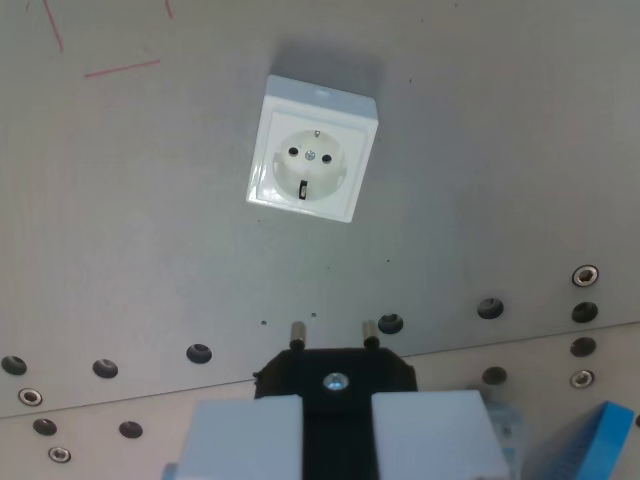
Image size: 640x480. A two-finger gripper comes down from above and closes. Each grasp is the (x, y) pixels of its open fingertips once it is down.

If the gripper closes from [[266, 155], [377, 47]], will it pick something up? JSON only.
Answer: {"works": false, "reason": "finger_hits_object"}

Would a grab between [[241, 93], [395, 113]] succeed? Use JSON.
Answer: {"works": true}

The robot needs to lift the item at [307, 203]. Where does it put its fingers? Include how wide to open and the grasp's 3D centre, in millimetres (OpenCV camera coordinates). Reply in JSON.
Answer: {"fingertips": [[238, 131], [379, 161]], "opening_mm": 82, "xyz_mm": [-8, -56, 347]}

